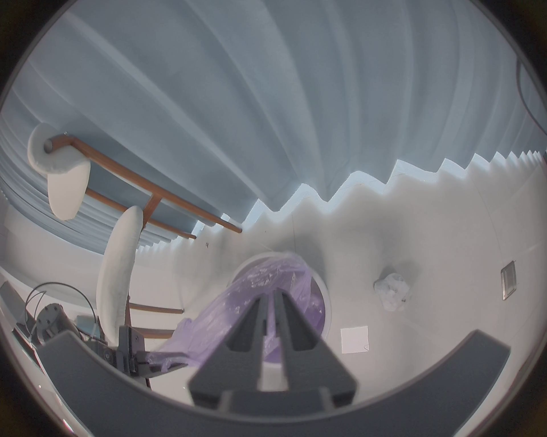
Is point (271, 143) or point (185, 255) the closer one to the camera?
point (271, 143)

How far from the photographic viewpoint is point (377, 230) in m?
0.421

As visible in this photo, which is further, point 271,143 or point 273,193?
point 273,193

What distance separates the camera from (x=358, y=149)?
1.301 feet

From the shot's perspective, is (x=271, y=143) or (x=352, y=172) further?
(x=352, y=172)

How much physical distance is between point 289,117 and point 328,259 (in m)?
0.420

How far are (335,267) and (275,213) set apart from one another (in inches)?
11.78

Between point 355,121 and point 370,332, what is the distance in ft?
1.919

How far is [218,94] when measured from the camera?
0.231m

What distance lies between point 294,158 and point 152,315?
3.969ft

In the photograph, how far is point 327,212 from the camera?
516 mm

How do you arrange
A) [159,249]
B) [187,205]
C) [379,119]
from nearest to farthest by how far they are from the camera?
[379,119]
[187,205]
[159,249]

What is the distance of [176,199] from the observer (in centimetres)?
41.0

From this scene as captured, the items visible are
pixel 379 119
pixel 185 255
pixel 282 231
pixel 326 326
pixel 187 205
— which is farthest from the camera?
pixel 185 255

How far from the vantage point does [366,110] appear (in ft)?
0.885

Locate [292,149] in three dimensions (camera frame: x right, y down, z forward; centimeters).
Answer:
(5.4, -19.6, 38.8)

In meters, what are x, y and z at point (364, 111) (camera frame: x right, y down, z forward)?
(0.222, -0.264, 0.277)

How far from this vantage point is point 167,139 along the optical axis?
29.8cm

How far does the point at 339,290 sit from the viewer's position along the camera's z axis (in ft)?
1.338

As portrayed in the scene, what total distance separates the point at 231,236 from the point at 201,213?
176 mm

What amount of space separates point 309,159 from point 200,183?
13.45 inches

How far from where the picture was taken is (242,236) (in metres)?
0.601

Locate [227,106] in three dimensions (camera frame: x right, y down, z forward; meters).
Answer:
(-0.097, -0.239, 0.258)
